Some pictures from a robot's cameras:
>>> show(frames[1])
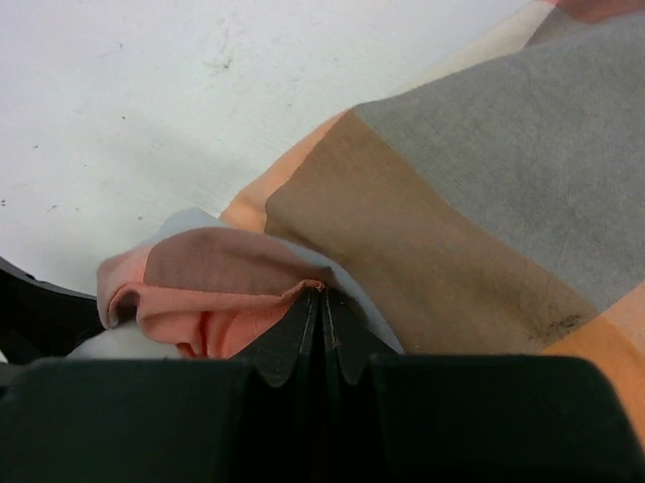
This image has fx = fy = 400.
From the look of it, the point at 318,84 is 32.7 cm from the camera.
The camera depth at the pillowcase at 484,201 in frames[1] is 19.5 cm.
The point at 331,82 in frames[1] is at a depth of 32.7 cm.
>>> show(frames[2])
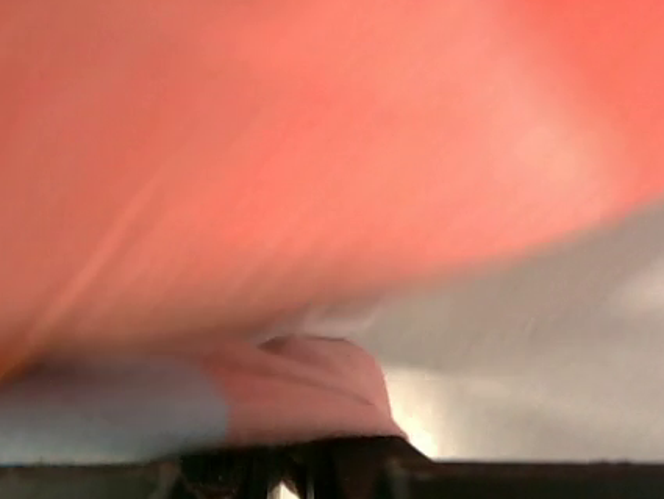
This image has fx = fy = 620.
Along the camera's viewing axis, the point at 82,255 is 14.3 cm out.
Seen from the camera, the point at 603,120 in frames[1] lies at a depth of 20.5 cm.
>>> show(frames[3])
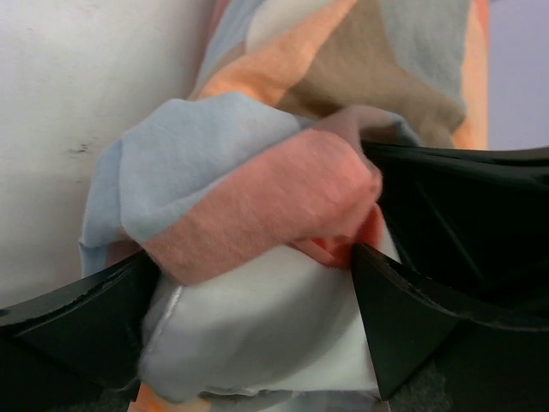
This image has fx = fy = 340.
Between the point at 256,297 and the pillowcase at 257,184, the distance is 4.5 cm.
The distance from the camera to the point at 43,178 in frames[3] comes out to 18.0 cm.
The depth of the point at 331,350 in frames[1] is 8.7 cm.
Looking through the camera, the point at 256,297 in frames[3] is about 12.5 cm away.
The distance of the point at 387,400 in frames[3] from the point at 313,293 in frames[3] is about 4.5 cm.
